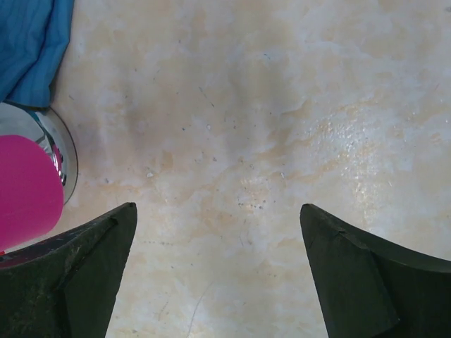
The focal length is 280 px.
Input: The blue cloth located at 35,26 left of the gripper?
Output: yes
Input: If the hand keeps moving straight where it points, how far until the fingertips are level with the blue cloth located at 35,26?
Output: Approx. 7.9 inches.
